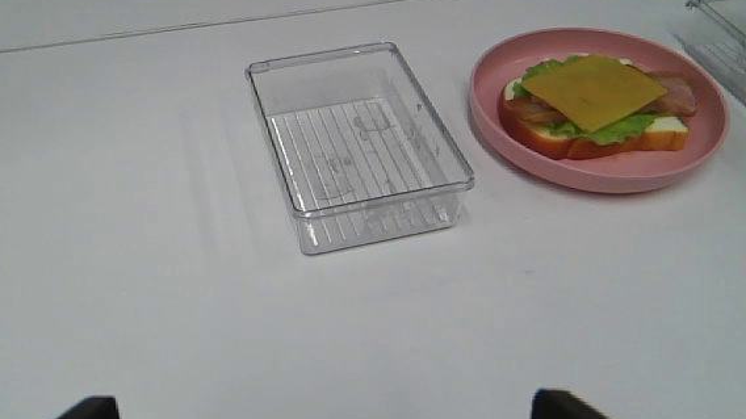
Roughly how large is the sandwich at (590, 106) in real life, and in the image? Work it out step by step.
Physical size ≈ 16.2 cm
Endpoints: (498, 106), (695, 106)
Apparent size = 695 − 498 = 197 px
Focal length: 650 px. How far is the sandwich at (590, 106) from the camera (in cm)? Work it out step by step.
Distance = focal length × physical size ÷ apparent size = 650 × 16.2 ÷ 197 = 53.5 cm
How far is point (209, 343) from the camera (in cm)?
42.5
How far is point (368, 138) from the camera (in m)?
0.56
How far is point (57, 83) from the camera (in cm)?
61.5
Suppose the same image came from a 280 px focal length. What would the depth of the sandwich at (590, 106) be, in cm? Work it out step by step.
Distance = focal length × physical size ÷ apparent size = 280 × 16.2 ÷ 197 = 23.0 cm
